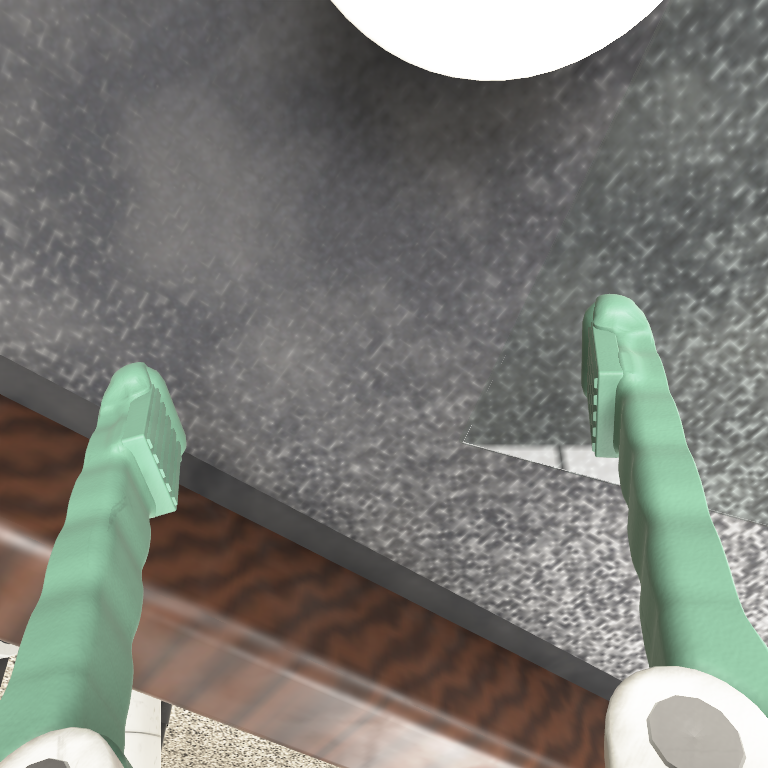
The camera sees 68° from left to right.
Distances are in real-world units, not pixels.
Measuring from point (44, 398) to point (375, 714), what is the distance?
19.2 centimetres

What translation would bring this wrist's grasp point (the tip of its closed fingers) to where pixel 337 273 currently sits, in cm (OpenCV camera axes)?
(-1.4, -3.7, 3.0)

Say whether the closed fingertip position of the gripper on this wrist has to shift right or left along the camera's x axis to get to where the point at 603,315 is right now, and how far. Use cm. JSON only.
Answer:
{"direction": "right", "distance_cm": 6.2}

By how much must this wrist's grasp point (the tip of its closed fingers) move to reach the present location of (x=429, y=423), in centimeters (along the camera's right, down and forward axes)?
(2.2, 1.9, 6.2)

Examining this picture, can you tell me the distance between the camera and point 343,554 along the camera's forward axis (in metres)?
0.279

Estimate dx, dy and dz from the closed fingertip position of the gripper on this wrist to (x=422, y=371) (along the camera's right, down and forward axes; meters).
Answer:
(0.018, -0.002, 0.050)

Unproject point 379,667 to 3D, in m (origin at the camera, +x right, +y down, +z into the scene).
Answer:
(-0.002, 0.125, 0.250)

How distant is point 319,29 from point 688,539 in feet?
0.549

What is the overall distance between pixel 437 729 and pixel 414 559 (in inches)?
2.85

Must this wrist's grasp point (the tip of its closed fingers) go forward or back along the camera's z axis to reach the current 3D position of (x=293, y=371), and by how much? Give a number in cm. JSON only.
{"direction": "forward", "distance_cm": 4.9}

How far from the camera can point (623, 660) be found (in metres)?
0.318

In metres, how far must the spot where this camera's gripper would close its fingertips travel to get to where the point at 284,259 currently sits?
0.060

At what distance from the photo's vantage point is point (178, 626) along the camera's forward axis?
8.44 inches

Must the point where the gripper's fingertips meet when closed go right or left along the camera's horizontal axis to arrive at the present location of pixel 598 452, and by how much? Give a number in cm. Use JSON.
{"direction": "right", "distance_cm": 5.8}

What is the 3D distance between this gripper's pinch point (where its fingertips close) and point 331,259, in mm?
52

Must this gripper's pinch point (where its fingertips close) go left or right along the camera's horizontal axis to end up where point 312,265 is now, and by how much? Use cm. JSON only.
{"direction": "left", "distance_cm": 2.3}

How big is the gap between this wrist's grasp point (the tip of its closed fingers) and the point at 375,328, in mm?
45

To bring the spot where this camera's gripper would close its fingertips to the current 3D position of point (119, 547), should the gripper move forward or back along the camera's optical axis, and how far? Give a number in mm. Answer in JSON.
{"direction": "back", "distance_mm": 61}

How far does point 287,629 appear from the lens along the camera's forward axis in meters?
0.234

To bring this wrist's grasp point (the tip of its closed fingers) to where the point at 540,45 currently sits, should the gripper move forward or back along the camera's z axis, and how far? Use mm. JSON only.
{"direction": "back", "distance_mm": 44}
